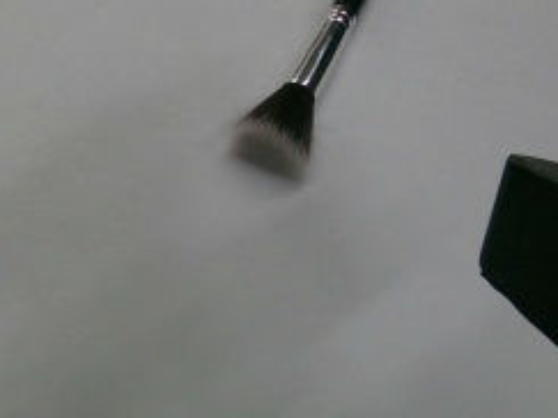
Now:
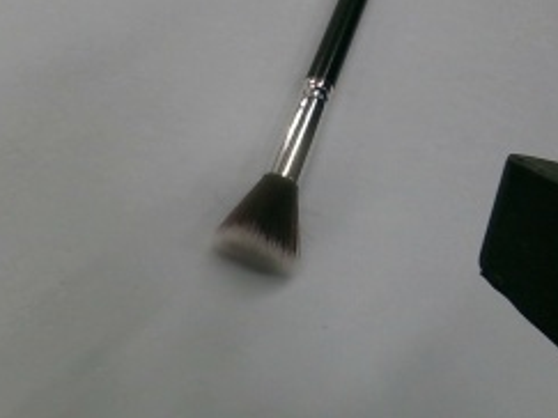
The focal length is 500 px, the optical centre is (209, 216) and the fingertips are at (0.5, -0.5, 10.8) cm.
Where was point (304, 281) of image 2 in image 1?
[316, 187]
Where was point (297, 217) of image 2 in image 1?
[312, 127]
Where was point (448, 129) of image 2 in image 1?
[469, 65]
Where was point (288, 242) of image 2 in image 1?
[300, 136]
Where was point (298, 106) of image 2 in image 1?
[320, 29]
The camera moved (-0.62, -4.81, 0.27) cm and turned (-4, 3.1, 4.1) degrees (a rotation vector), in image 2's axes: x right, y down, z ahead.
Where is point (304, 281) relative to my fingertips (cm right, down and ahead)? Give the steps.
Match in image 1: (316, 187)
Lens distortion: small
Corrected for the turn = (316, 187) rotated by (4, -3.1, -4.1) degrees = (285, 146)
Disparity in y = 146 - 281 = -135 px
Pixels from centre = 146 - 216 = -70 px
Depth = (focal length * move down - pixels from centre * move ahead) / disparity = (500 * (-4.81) - (-70) * 0.27) / (-135) = (-2405 - (-18.9)) / (-135) = -2386.1 / (-135) = 17.7 cm
Right of the camera = (x - centre x) * depth / focal length = (304 - 209) * 17.7 / 500 = 3.4 cm
Down from the camera = (y - centre y) * depth / focal length = (281 - 216) * 17.7 / 500 = 2.3 cm
From the fingertips = (right, down, depth) - fingertips = (3.4, 2.3, 17.7) - (0.5, -0.5, 10.8) = (2.9, 2.8, 6.9) cm
Between the fingers? no
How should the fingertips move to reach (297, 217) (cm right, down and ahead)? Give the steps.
Match in image 1: (312, 127)
Lens distortion: small
Corrected for the turn = (312, 127) rotated by (4, -3.1, -4.1) degrees = (278, 85)
Disparity in y = 85 - 217 = -132 px
Pixels from centre = 85 - 216 = -131 px
Depth = (focal length * move down - pixels from centre * move ahead) / disparity = (500 * (-4.81) - (-131) * 0.27) / (-132) = (-2405 - (-35.37)) / (-132) = -2369.63 / (-132) = 18.0 cm
Right of the camera = (x - centre x) * depth / focal length = (297 - 209) * 18.0 / 500 = 3.2 cm
Down from the camera = (y - centre y) * depth / focal length = (217 - 216) * 18.0 / 500 = 0.0 cm
From the fingertips = (right, down, depth) - fingertips = (3.2, 0.0, 18.0) - (0.5, -0.5, 10.8) = (2.7, 0.5, 7.2) cm
Between the fingers? no
